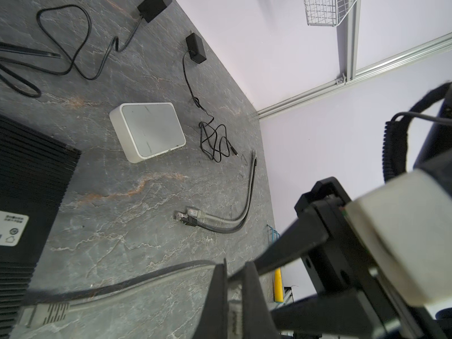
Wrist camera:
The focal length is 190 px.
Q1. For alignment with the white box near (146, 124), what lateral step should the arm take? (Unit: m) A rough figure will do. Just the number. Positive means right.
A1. -0.11

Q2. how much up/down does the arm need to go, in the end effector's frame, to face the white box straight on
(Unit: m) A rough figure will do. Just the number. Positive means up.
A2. +0.02

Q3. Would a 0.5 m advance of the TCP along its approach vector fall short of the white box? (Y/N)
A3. N

